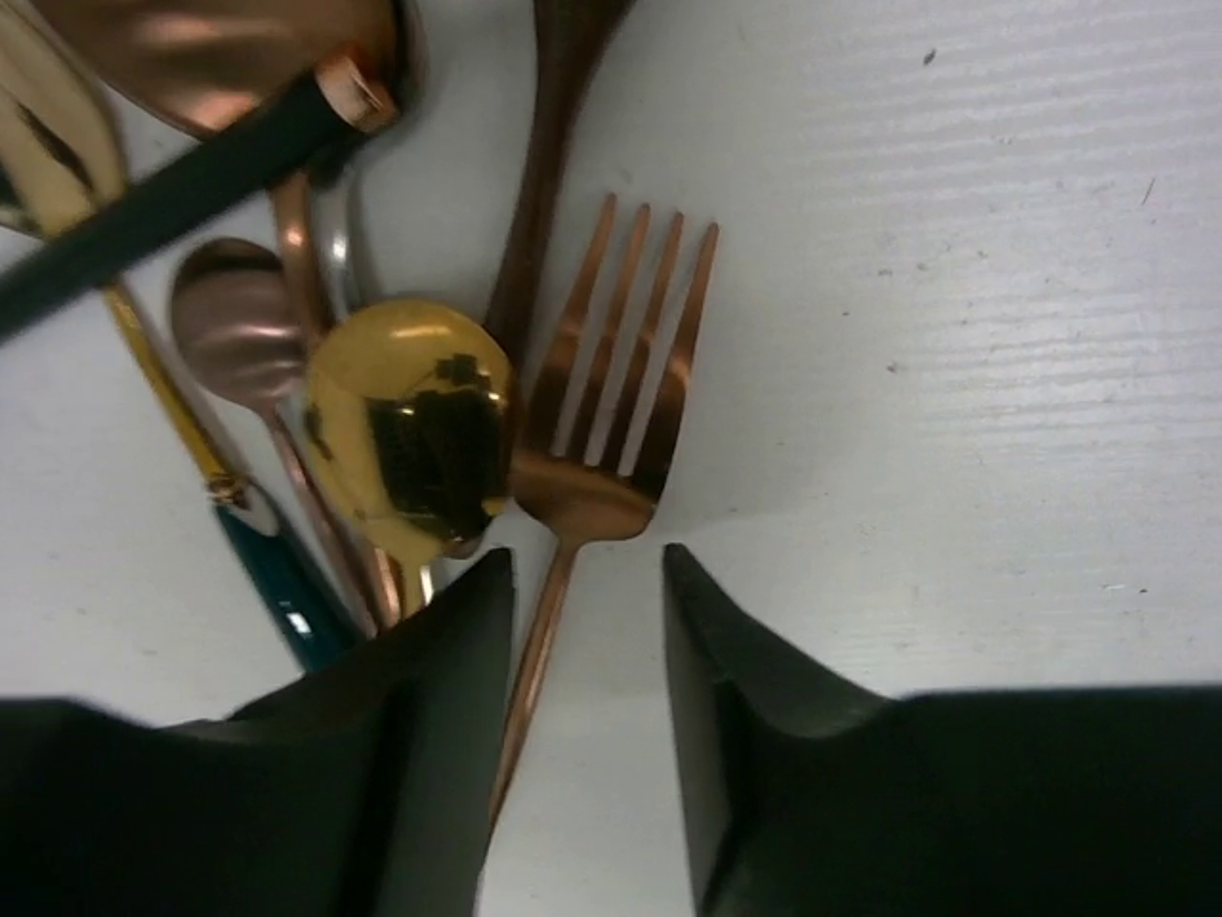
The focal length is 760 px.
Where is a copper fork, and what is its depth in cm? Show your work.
Pixel: (575, 488)
Endpoints: (515, 497), (638, 533)
Size in pixels = sqrt((638 - 515)^2 + (533 - 497)^2) = 128 px
Real size: about 2.3 cm
Depth = focal length * real size / size in pixels = 760 * 2.3 / 128 = 13.7 cm
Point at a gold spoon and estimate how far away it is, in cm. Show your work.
Pixel: (409, 383)
Endpoints: (400, 562), (415, 301)
Size in pixels = sqrt((415 - 400)^2 + (562 - 301)^2) = 261 px
Real size: about 4.6 cm
Depth = focal length * real size / size in pixels = 760 * 4.6 / 261 = 13.4 cm
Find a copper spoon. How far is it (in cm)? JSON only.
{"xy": [575, 29], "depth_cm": 10.6}
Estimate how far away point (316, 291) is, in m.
0.13
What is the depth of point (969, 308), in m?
0.12
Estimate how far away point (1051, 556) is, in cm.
14.6
